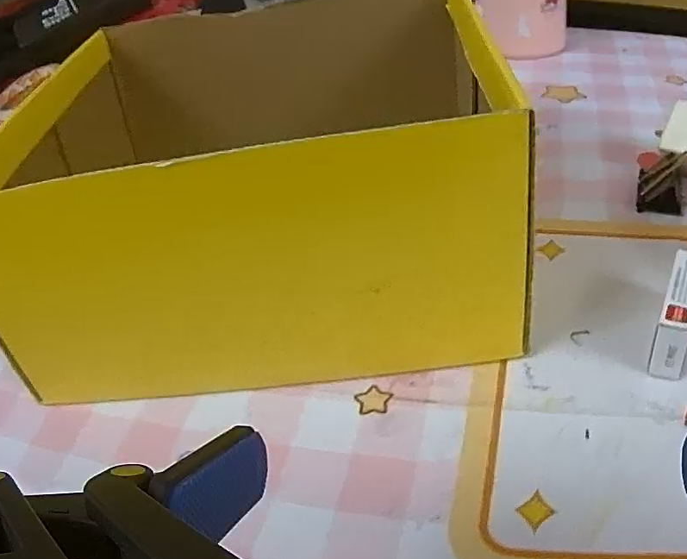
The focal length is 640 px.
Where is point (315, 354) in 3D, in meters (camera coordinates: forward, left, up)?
(0.269, 0.012, -0.031)

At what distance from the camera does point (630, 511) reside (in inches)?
8.09

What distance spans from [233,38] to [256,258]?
215 mm

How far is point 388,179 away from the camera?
215 millimetres

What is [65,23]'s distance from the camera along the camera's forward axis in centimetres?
60.8

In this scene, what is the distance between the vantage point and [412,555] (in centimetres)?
21.1

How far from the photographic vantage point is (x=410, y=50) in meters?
0.390

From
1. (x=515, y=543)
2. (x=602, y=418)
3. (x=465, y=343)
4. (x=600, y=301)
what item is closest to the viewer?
(x=515, y=543)

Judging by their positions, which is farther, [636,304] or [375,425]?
[636,304]

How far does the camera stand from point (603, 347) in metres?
0.269

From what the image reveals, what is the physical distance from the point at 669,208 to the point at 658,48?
29.7cm

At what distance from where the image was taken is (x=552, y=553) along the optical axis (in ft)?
0.658

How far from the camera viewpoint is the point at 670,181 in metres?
0.331

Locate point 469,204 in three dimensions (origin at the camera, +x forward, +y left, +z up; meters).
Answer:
(0.221, -0.044, 0.026)

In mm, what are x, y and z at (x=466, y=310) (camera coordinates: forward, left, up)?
(252, -49, -12)

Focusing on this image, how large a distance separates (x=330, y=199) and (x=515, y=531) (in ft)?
0.438

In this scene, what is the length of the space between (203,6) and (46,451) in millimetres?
531

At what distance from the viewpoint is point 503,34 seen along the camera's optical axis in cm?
53.1

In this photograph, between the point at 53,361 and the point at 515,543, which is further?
the point at 53,361

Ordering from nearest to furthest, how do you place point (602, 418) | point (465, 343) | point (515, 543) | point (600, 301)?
point (515, 543), point (602, 418), point (465, 343), point (600, 301)

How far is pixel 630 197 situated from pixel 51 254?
1.018 feet

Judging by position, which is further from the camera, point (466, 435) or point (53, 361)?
point (53, 361)

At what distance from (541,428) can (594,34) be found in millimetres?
482
